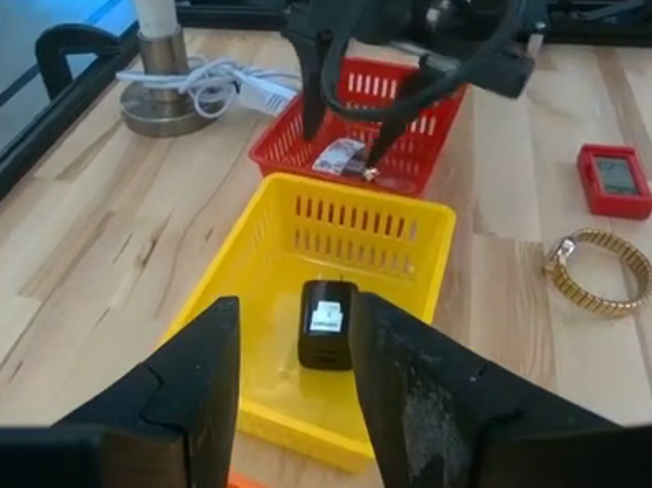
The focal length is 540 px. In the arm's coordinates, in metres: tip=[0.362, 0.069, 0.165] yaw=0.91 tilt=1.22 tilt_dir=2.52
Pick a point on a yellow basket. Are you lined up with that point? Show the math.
Yellow basket: pixel (355, 221)
Going straight down, the gripper lands: below the image
Error right in the image ≈ 0.040 m
Error up in the image ≈ 0.177 m
Image right, in the arm's axes = (cos(yaw), sin(yaw)) = (cos(0.91), sin(0.91)) = (0.614, 0.790)
Image up, in the arm's axes = (-sin(yaw), cos(yaw)) = (-0.790, 0.614)
Move = error right * image right + error up * image up = 0.040 * (0.614, 0.790) + 0.177 * (-0.790, 0.614) = (-0.115, 0.140) m
New position = tip + move = (0.362, 0.069) + (-0.115, 0.140) = (0.247, 0.209) m
Length of the move = sqrt((-0.115)^2 + 0.140^2) = 0.181 m
Lined up (within 0.02 m)? 0.181 >= 0.02, so no
